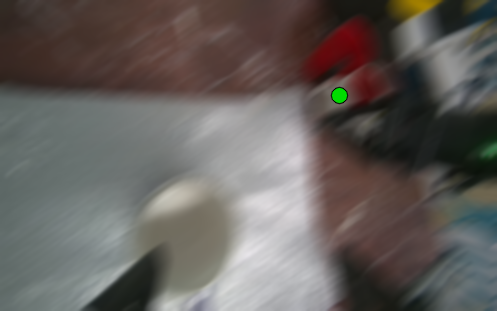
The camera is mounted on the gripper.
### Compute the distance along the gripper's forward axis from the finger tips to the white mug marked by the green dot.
10.3 inches.

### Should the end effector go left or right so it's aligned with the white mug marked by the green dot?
Right.

